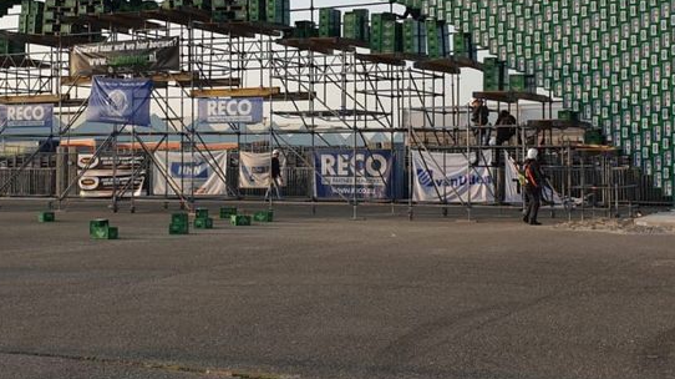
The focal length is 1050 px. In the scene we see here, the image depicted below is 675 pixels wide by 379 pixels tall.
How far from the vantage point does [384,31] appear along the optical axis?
27.1 m

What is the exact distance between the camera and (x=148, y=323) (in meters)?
9.21

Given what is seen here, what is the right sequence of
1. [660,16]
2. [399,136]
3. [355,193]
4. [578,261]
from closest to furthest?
1. [578,261]
2. [660,16]
3. [355,193]
4. [399,136]

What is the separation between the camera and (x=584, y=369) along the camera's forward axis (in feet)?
23.8

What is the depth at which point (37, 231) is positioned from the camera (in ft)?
67.7

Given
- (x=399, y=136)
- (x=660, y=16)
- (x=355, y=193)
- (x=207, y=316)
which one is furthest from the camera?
(x=399, y=136)

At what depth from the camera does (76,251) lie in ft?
53.1

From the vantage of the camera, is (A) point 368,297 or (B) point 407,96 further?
(B) point 407,96

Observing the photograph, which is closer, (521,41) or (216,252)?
(216,252)

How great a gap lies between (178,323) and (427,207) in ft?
71.1

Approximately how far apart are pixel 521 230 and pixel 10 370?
1501cm

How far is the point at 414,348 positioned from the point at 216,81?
79.0 ft

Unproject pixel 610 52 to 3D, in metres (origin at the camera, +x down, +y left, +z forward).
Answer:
(-3.11, -6.21, 23.97)

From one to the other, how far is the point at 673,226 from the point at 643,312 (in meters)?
10.9

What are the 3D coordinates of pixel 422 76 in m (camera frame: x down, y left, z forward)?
(-3.42, -2.58, 31.80)

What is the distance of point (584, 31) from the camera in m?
24.3

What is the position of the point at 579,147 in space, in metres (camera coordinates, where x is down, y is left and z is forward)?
(-1.03, -5.90, 25.79)

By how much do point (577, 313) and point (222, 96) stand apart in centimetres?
1891

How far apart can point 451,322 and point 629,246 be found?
27.9ft

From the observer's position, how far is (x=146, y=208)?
98.2 feet

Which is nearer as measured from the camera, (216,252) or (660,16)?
(216,252)

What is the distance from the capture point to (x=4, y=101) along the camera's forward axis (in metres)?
33.7

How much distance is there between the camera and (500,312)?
975 cm
